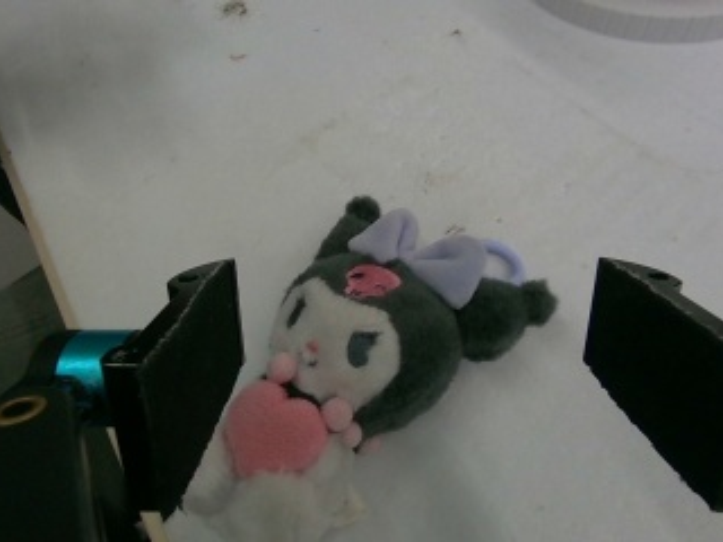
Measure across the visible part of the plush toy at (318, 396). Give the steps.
Real span ~ 11.6 cm
Edges: (207, 513), (470, 237)
Span in pixels = sqrt((470 - 207)**2 + (513 - 237)**2) = 381 px
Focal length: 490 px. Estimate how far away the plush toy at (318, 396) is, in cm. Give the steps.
Distance from the camera = focal length * real span / span in pixels = 490 * 11.6 / 381 = 14.9 cm
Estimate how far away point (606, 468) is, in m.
0.16
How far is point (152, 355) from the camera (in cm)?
7.1
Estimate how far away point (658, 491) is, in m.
0.16
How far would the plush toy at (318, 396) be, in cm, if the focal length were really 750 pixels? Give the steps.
Distance from the camera = focal length * real span / span in pixels = 750 * 11.6 / 381 = 22.8 cm
